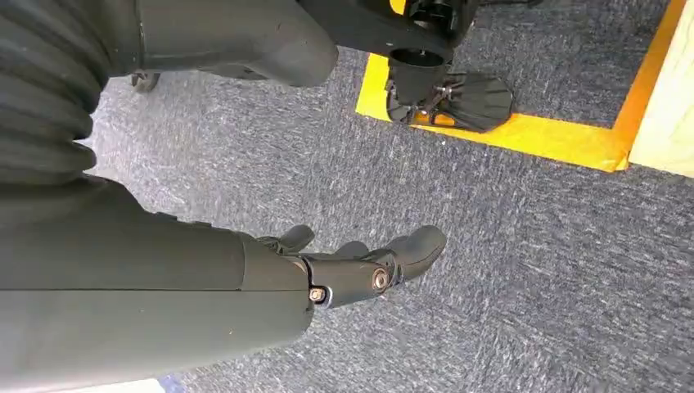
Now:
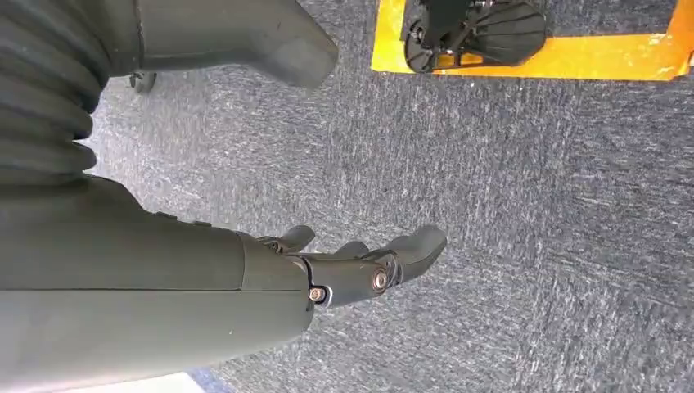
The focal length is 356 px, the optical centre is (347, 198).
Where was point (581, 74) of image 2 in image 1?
[539, 151]
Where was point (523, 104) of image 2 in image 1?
[486, 169]
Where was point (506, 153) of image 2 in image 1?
[467, 212]
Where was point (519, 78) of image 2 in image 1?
[485, 144]
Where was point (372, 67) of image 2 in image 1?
[357, 110]
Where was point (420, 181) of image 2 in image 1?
[387, 224]
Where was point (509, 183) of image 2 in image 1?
[466, 240]
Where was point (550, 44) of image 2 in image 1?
[515, 119]
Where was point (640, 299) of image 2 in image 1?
[567, 366]
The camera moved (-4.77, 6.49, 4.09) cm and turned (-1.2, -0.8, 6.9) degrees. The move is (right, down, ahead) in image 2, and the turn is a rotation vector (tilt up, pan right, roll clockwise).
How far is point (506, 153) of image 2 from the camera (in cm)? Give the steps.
In image 1: (467, 212)
Lens distortion: small
Corrected for the turn = (467, 212) rotated by (1.2, 0.8, -6.9) degrees = (473, 190)
Parallax in y = 190 - 153 = 37 px
Pixels from centre = 190 - 198 = -8 px
Depth = (focal length · move down - pixels from centre · move ahead) / parallax = (356 · 6.49 - (-8) · 4.09) / 37 = (2310.44 - (-32.72)) / 37 = 2343.16 / 37 = 63.3 cm
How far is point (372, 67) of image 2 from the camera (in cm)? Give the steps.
In image 1: (357, 110)
Lens distortion: small
Corrected for the turn = (357, 110) rotated by (1.2, 0.8, -6.9) degrees = (351, 101)
Parallax in y = 101 - 67 = 34 px
Pixels from centre = 101 - 198 = -97 px
Depth = (focal length · move down - pixels from centre · move ahead) / parallax = (356 · 6.49 - (-97) · 4.09) / 34 = (2310.44 - (-396.73)) / 34 = 2707.17 / 34 = 79.6 cm
